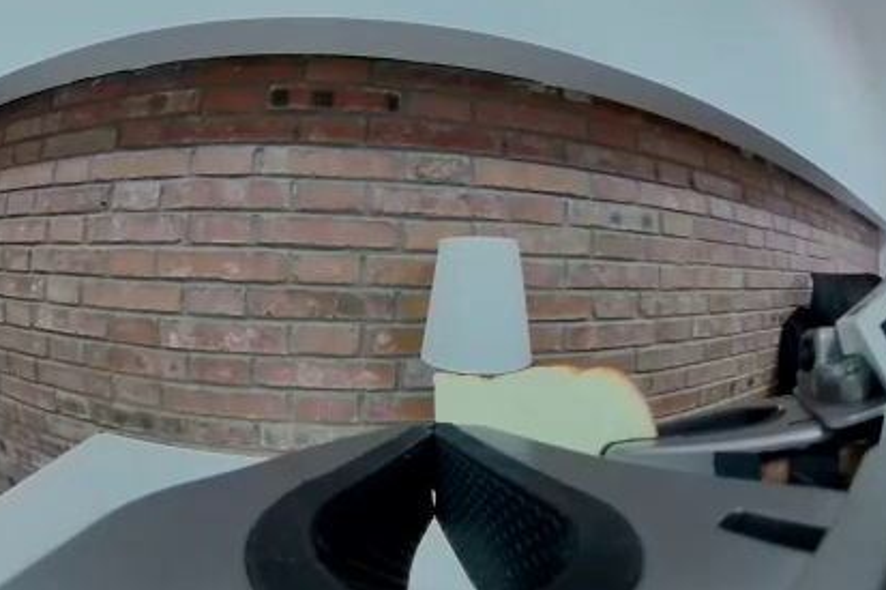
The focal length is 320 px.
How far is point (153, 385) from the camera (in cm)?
44.2
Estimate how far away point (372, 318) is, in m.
0.51
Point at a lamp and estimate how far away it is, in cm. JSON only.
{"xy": [475, 322], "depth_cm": 39.8}
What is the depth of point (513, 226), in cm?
54.8
